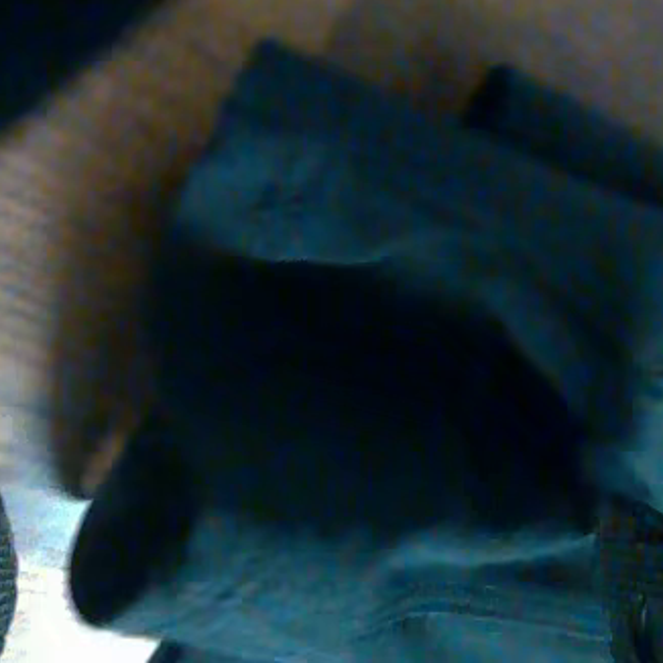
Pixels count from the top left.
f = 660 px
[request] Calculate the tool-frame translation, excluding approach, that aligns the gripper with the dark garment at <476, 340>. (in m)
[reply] right by 0.025 metres, up by 0.025 metres
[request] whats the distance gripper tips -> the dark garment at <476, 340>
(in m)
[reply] around 0.037 metres
